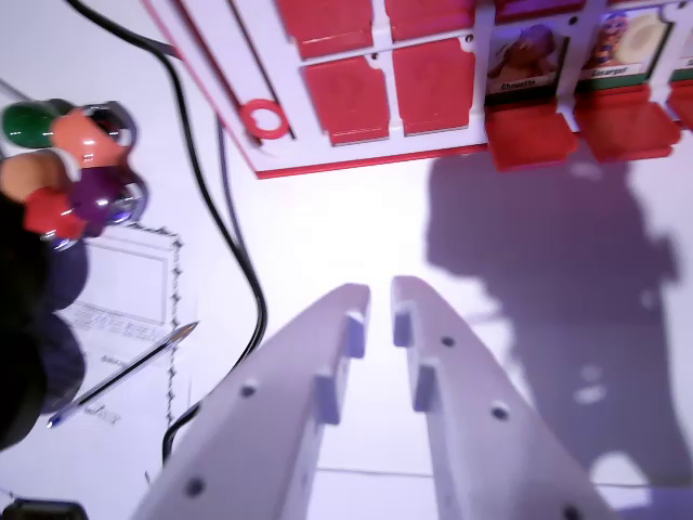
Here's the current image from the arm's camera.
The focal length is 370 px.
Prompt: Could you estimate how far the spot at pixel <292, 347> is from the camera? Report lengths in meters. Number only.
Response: 0.074

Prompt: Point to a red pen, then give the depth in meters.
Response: can't see any red pen

